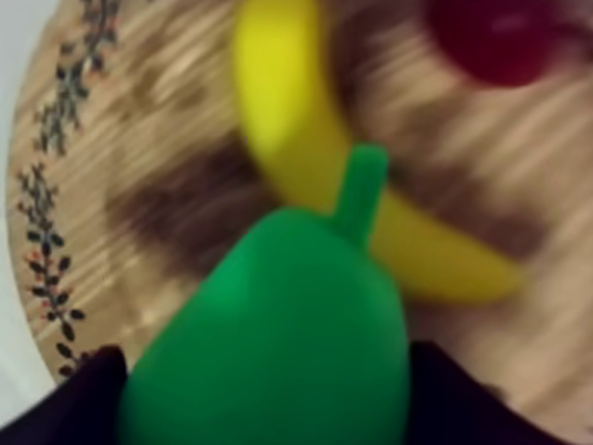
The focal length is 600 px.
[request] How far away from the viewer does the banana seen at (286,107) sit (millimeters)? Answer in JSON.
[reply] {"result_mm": 192}
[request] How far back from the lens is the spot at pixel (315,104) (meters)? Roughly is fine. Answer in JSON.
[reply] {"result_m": 0.19}
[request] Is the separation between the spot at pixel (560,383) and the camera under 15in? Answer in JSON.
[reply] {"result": true}
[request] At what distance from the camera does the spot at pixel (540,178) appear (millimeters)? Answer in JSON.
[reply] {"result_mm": 211}
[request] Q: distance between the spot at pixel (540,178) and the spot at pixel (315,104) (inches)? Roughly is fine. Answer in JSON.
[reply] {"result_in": 4}
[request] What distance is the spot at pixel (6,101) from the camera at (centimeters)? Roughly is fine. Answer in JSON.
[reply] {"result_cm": 24}
